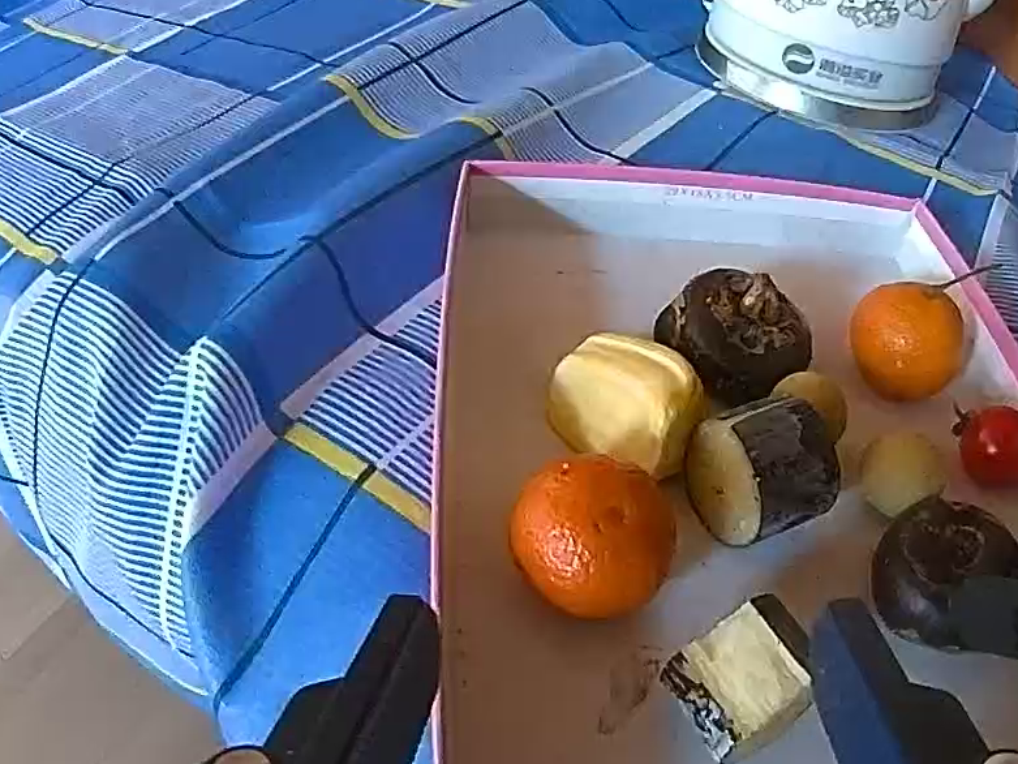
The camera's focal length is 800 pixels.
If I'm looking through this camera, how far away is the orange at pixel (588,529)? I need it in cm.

It's about 17.4 cm away.

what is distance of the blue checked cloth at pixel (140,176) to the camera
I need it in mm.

Looks like 299 mm.

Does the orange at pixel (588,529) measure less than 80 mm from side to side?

yes

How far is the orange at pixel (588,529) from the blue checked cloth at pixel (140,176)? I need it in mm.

Just about 273 mm.

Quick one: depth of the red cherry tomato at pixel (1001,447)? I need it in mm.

It's 233 mm away.

